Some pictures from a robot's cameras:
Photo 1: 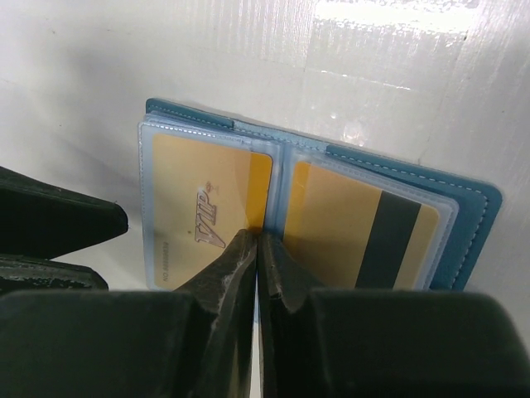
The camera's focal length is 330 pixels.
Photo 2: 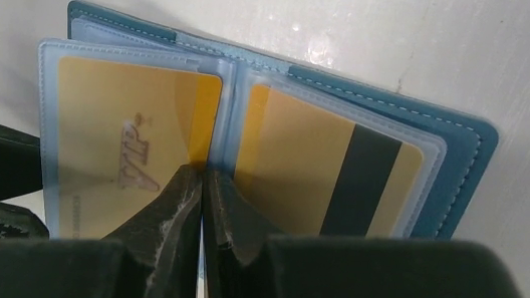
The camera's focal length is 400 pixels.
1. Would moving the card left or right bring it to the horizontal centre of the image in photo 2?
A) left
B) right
B
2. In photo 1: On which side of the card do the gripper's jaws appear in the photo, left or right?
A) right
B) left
B
